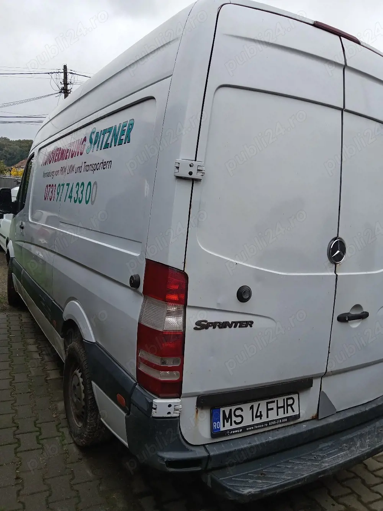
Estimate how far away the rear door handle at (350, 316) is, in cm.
217.9
